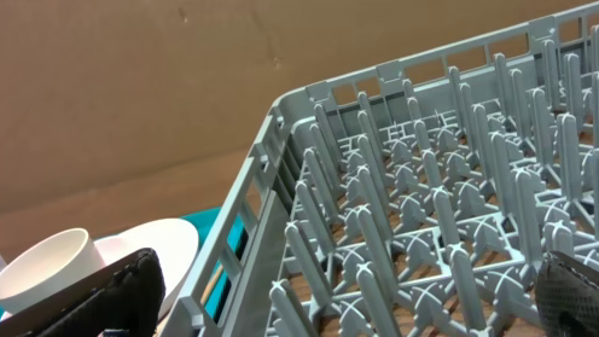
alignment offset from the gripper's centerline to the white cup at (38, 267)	25.9 centimetres to the left, 16.9 centimetres down
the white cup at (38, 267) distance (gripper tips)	35.3 centimetres
